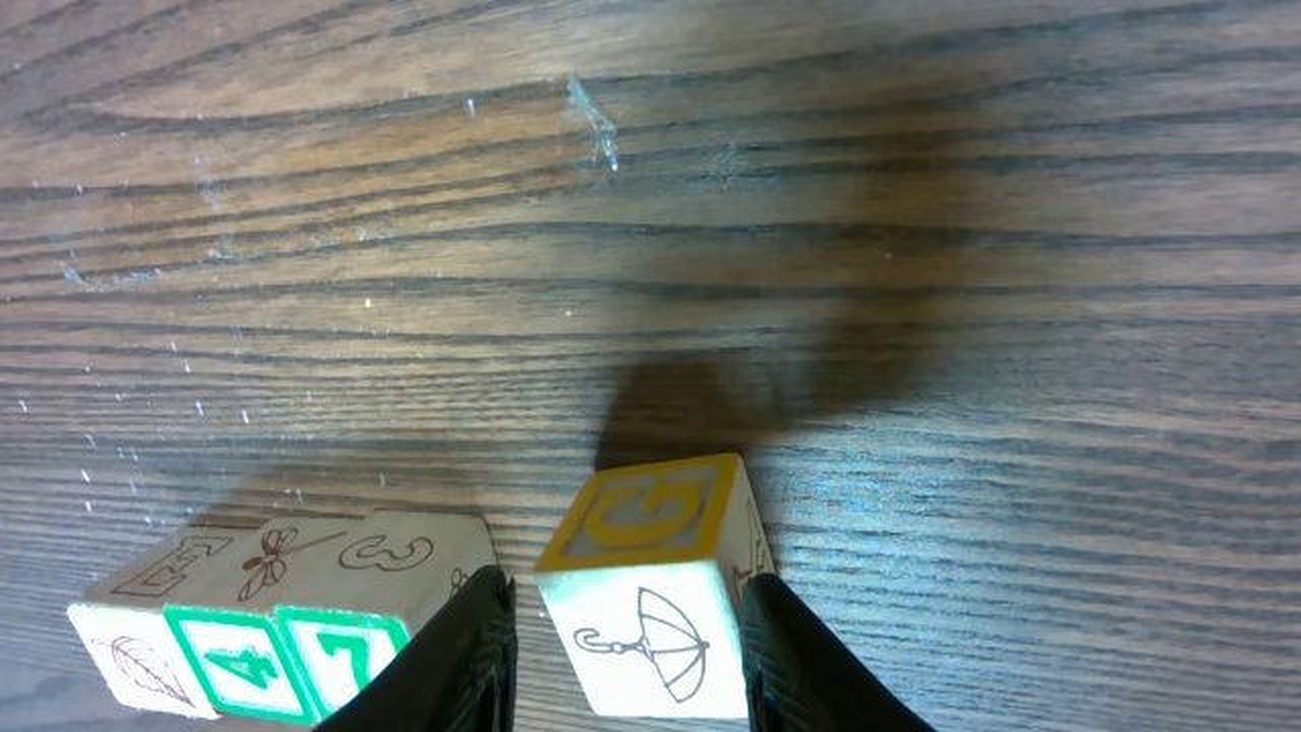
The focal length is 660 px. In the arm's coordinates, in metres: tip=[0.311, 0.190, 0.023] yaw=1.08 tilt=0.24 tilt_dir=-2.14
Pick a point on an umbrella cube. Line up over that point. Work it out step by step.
Umbrella cube: at (657, 550)
Going straight down, the gripper lands at: (643, 605)
Error right in the image ≈ 0.001 m
Error up in the image ≈ 0.007 m
Image right, in the arm's axes = (cos(yaw), sin(yaw)) = (cos(1.08), sin(1.08)) = (0.471, 0.882)
Image up, in the arm's axes = (-sin(yaw), cos(yaw)) = (-0.882, 0.471)
Move = error right × image right + error up × image up = 0.001 × (0.471, 0.882) + 0.007 × (-0.882, 0.471) = (-0.006, 0.004) m
Target = tip + move = (0.311, 0.190) + (-0.006, 0.004) = (0.305, 0.194) m
Distance to move = √((-0.006)² + 0.004²) = 0.007 m
Lined up already (within 0.02 m)? 0.007 < 0.02, so yes
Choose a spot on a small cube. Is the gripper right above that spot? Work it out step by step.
Small cube: at (114, 617)
Going straight down, the gripper lands at: (643, 605)
Error right in the image ≈ -0.117 m
Error up in the image ≈ -0.035 m
Image right, in the arm's axes = (cos(yaw), sin(yaw)) = (cos(1.08), sin(1.08)) = (0.471, 0.882)
Image up, in the arm's axes = (-sin(yaw), cos(yaw)) = (-0.882, 0.471)
Move = error right × image right + error up × image up = -0.117 × (0.471, 0.882) + (-0.035) × (-0.882, 0.471) = (-0.024, -0.120) m
Target = tip + move = (0.311, 0.190) + (-0.024, -0.120) = (0.287, 0.070) m
Distance to move = √((-0.024)² + (-0.120)²) = 0.122 m
Lined up (within 0.02 m)? 0.122 ≥ 0.02, so no
